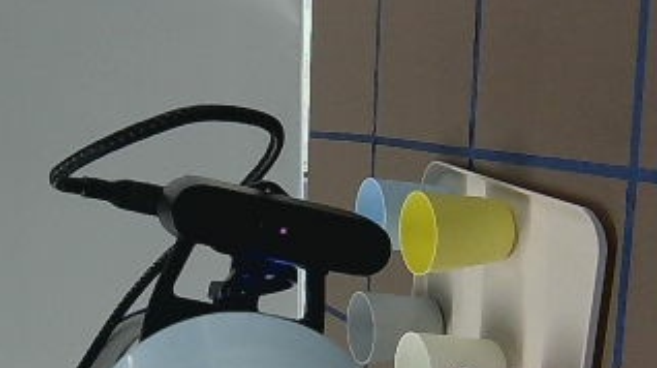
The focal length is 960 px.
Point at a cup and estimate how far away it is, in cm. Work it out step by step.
Pixel: (447, 230)
Opposite edges: (399, 233), (515, 233)
Span in the image = 515 − 399 = 116 px
True span ≈ 10.4 cm
Distance = focal length × true span / span in the image = 960 × 10.4 / 116 = 86.1 cm
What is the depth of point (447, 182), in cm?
97.9
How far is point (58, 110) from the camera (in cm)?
156.8
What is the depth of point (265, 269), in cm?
34.9
